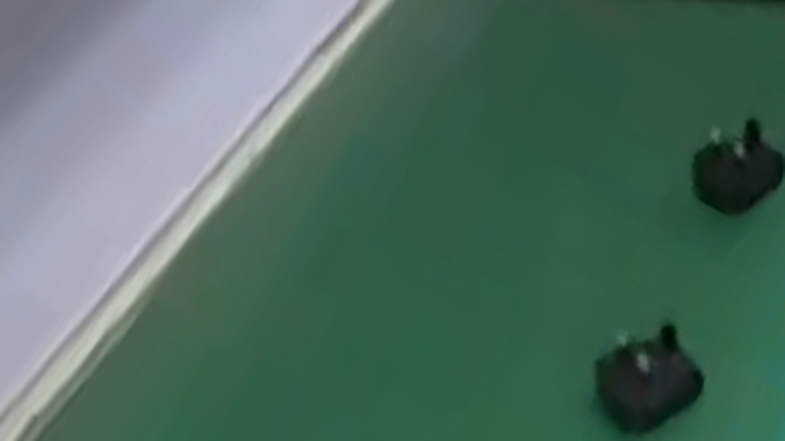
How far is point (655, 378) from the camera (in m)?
0.82
